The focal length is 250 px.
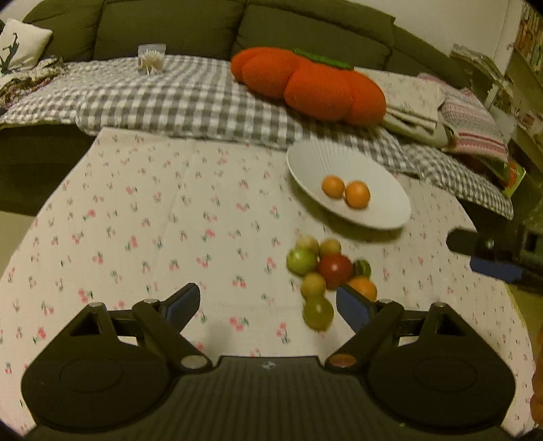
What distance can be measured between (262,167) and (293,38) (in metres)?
0.694

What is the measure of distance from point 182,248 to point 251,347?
126 mm

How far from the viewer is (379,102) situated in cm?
45.0

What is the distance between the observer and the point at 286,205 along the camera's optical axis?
0.340 metres

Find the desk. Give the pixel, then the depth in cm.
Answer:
(152, 221), 27.5 cm

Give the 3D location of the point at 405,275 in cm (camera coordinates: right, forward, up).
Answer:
(18.5, 30.1, -6.4)

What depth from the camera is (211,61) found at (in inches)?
27.11

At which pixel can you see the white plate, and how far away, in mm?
(390, 210), 364 mm

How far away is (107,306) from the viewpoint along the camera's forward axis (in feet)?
0.630

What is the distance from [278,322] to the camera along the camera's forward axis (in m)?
0.227

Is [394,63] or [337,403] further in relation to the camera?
[394,63]

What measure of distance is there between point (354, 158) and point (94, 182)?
0.434m

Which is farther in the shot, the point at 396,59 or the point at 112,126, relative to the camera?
the point at 396,59

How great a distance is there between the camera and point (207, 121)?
40.7cm

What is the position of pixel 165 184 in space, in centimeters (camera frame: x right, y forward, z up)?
(-14.0, 32.2, 6.0)

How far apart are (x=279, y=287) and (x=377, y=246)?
16.4 cm

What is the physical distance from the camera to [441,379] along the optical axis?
0.144 ft

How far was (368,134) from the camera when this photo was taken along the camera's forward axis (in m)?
0.514

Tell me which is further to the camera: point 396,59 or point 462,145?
point 396,59
